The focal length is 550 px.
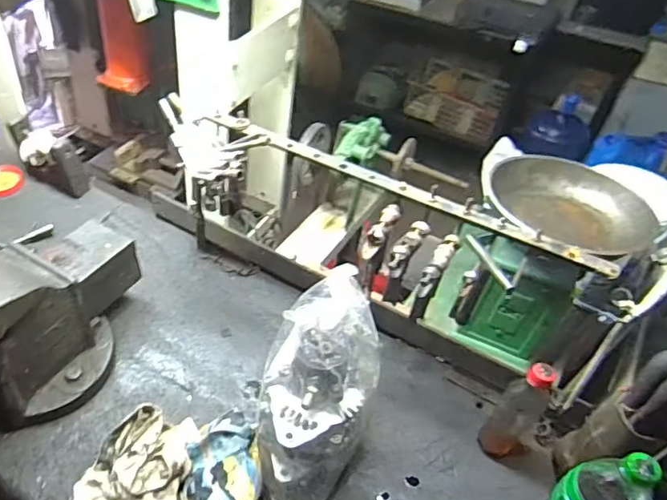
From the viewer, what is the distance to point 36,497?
26.87 inches

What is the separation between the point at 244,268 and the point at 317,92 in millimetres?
1829

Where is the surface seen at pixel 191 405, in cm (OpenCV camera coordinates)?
(-23.3, 25.2, 84.1)

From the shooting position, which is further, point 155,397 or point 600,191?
point 600,191

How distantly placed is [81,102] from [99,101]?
0.066 metres

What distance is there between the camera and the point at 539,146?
2665mm

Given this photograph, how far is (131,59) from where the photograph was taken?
50.06 inches

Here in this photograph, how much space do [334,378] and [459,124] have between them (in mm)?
2443

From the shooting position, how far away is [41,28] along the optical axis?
7.988ft

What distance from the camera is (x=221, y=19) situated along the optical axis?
998mm

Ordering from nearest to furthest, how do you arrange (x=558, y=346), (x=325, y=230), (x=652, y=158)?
(x=558, y=346) < (x=325, y=230) < (x=652, y=158)

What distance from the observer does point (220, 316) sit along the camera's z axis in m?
0.989

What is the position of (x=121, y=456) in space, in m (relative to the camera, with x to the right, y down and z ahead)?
(-0.295, 0.287, 0.698)

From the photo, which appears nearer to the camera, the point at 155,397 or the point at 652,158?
the point at 155,397

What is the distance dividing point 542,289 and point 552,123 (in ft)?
5.967

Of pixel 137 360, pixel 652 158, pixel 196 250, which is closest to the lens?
pixel 137 360

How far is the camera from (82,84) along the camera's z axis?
1634 mm

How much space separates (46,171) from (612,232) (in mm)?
1117

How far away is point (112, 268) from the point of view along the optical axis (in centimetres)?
86.5

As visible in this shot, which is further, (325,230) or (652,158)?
(652,158)

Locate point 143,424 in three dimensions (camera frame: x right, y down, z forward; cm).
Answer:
(-26.8, 24.5, 71.4)

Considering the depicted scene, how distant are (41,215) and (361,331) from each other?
777mm

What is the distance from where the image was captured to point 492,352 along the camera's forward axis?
1035 millimetres
